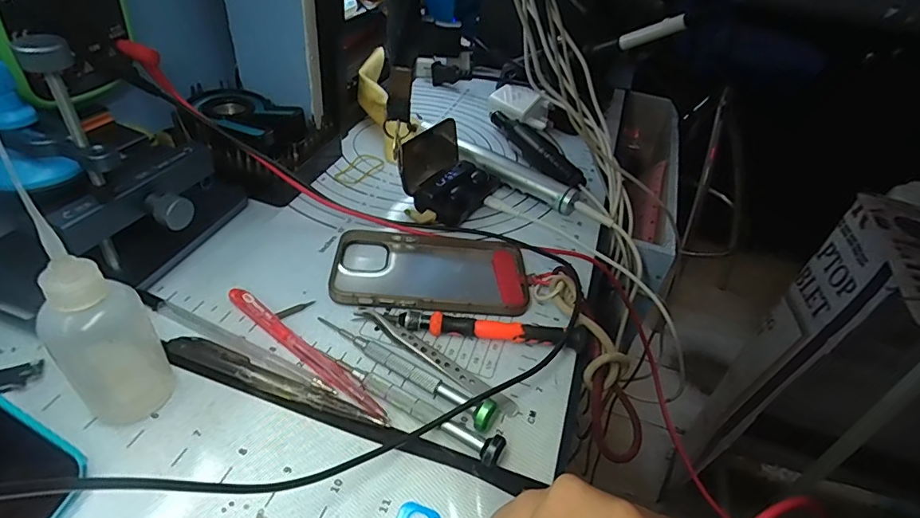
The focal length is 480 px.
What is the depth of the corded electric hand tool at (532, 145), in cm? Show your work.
Edges: (491, 112), (579, 187)
Physical size across the line of sight ≈ 11.6 cm
Size in pixels = √((579 − 491)² + (187 − 112)²) = 116 px
Distance = focal length × physical size / size in pixels = 480 × 11.6 / 116 = 48.0 cm
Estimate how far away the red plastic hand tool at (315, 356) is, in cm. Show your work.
Edges: (228, 291), (387, 419)
Physical size across the line of sight ≈ 11.7 cm
Size in pixels = √((387 − 228)² + (419 − 291)²) = 204 px
Distance = focal length × physical size / size in pixels = 480 × 11.7 / 204 = 27.5 cm
